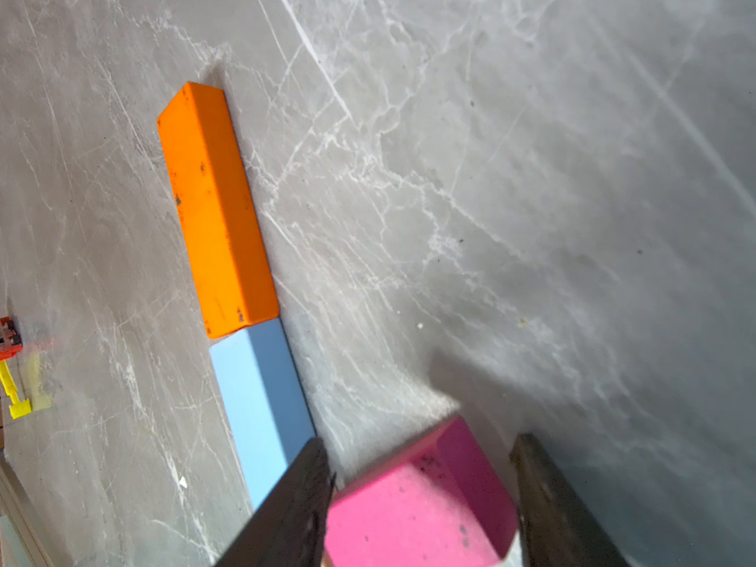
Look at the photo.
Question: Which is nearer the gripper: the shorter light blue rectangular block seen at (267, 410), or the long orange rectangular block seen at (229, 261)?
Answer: shorter light blue rectangular block

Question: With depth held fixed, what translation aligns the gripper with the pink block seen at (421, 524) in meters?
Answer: left 0.001, down 0.017

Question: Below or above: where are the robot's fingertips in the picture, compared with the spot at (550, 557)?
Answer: above

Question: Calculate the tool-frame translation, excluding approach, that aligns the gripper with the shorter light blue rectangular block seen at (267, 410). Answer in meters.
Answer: left 0.055, down 0.020

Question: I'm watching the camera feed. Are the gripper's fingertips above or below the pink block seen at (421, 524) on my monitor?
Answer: above

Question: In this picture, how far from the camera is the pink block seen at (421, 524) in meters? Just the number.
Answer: 0.098

